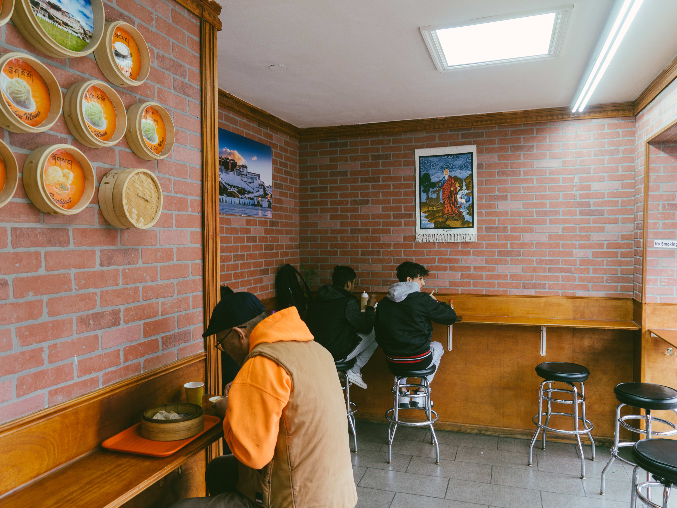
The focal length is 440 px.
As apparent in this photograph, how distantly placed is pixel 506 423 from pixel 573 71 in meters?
2.82

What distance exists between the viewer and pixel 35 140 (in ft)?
4.51

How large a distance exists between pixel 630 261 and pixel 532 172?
1.07 m

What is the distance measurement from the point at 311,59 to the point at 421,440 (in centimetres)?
305

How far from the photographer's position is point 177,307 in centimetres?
200

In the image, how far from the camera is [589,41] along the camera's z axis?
2.46 meters

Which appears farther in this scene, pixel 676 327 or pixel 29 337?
pixel 676 327

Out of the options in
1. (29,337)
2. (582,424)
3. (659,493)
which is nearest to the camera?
(29,337)

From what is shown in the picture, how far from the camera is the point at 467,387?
12.8 feet

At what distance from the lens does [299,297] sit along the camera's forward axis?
4129 mm

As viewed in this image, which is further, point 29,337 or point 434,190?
point 434,190

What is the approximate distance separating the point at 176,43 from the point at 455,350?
318 cm

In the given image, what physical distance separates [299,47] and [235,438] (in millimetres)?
2111

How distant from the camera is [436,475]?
3133 millimetres

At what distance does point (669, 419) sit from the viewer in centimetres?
334

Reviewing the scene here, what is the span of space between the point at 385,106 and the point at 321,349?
2618mm

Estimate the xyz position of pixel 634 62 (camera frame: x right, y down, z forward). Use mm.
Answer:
(1840, -1185, 2748)

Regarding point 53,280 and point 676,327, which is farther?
point 676,327

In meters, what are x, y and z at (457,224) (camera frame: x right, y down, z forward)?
(1.08, -0.27, 4.02)

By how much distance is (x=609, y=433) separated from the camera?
3611mm

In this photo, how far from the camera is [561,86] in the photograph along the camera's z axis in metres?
3.20

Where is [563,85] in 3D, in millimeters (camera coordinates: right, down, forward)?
(1618, -1210, 3182)

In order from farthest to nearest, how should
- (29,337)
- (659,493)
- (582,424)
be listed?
(582,424) > (659,493) > (29,337)
